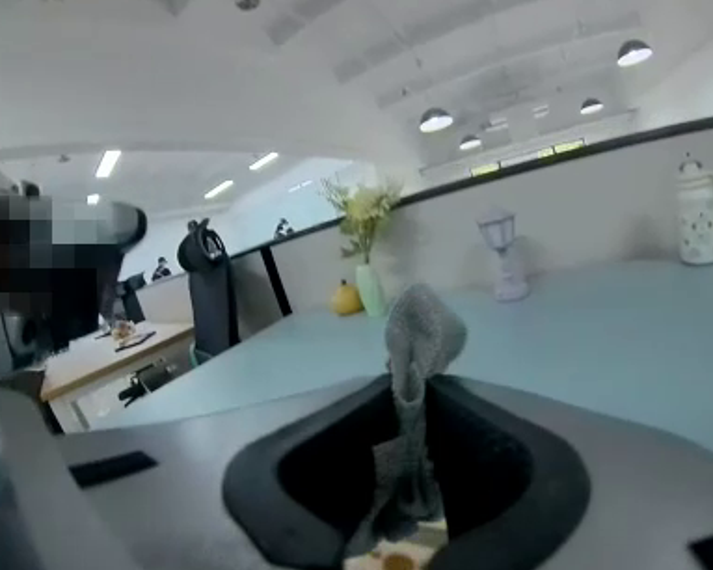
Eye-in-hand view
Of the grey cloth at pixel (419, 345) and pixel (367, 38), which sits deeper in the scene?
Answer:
Pixel (367, 38).
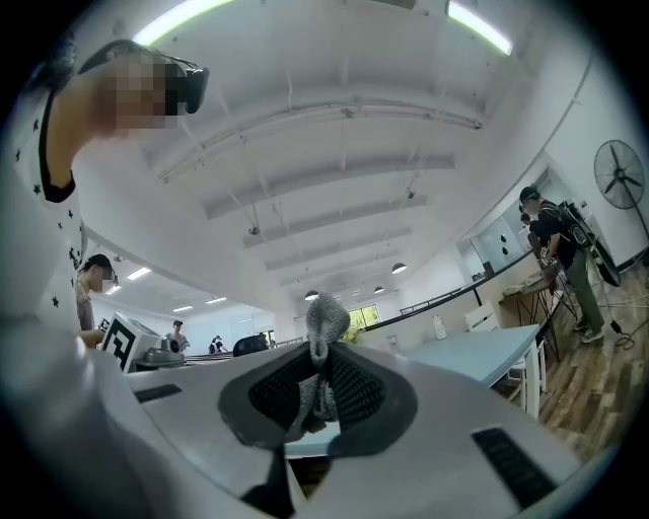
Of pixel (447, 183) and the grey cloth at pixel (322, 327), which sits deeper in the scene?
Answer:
Pixel (447, 183).
